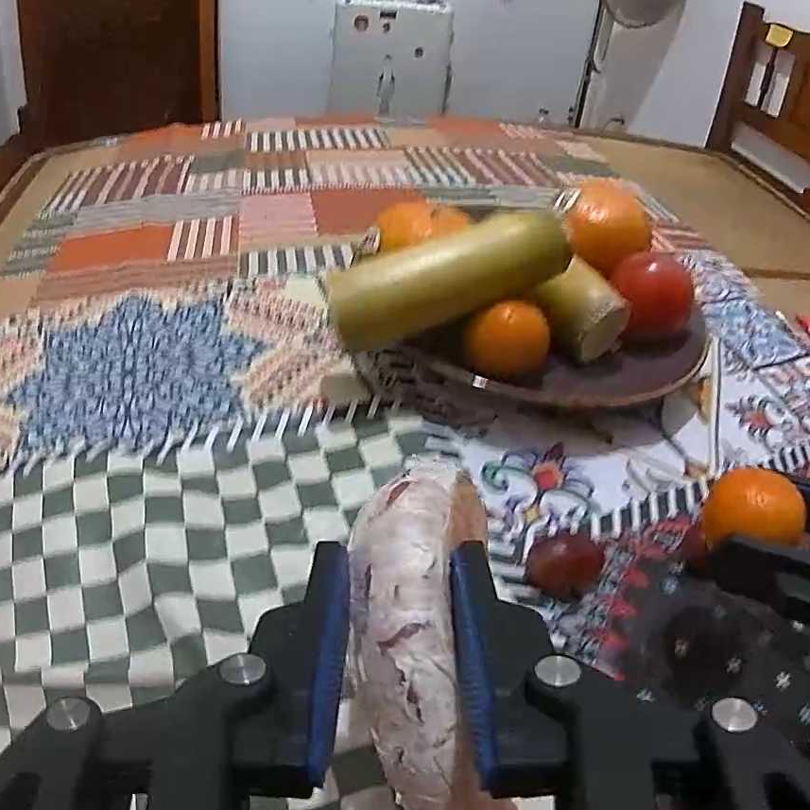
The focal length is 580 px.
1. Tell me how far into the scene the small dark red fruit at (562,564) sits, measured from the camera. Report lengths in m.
0.185 metres
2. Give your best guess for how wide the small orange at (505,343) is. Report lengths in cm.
3.9 centimetres
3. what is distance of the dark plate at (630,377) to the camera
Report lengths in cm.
26.5 centimetres
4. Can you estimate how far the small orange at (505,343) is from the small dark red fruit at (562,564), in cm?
9.7 centimetres
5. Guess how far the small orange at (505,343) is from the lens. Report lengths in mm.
239 millimetres
